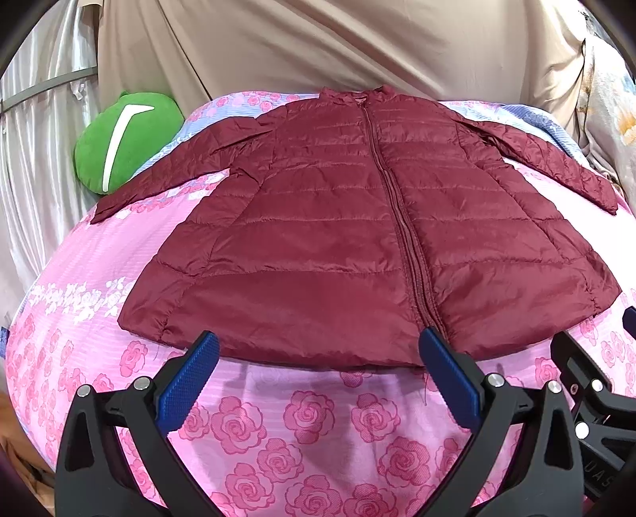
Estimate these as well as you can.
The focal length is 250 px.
Straight-line distance, the pink rose-print bedspread @ (x=310, y=430) to the green round cushion @ (x=123, y=139): 30 inches.
The green round cushion @ (x=123, y=139) has a depth from the camera of 18 inches.
Depth-wise, pixel (x=433, y=144) exceeds the dark red quilted jacket @ (x=342, y=239) by 6 inches.
From the viewpoint of this photo, the pink rose-print bedspread @ (x=310, y=430) is 5 inches away.
The depth at pixel (x=123, y=196) is 17 inches.
The depth at pixel (x=360, y=92) is 22 inches.
Comparing pixel (x=523, y=247) with pixel (x=460, y=371), the object at greater depth is pixel (x=523, y=247).
Looking through the camera, pixel (x=318, y=274) is about 7 inches away.
